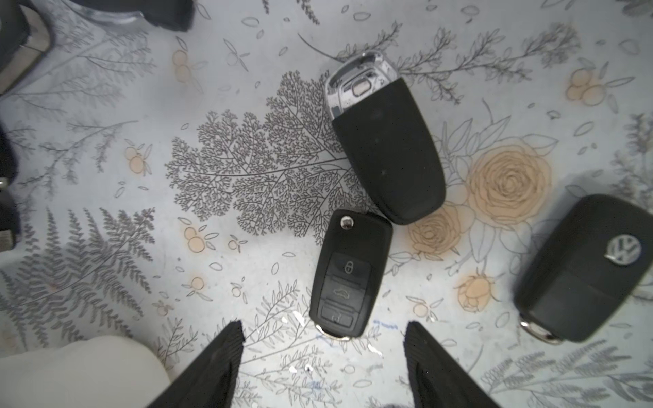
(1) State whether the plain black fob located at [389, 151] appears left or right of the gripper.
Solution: right
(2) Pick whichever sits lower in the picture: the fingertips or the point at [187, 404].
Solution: the point at [187, 404]
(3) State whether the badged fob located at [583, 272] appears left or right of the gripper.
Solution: right
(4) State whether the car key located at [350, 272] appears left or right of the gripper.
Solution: right
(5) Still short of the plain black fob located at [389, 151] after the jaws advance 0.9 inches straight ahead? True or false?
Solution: true
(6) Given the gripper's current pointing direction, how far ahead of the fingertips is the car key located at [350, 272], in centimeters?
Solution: 2.7
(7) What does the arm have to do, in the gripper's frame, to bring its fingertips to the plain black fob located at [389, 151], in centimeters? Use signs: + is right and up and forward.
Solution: 3.0, 6.0, 4.5
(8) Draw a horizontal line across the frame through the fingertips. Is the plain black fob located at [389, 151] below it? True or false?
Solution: false
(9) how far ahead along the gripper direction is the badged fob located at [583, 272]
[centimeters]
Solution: 1.8
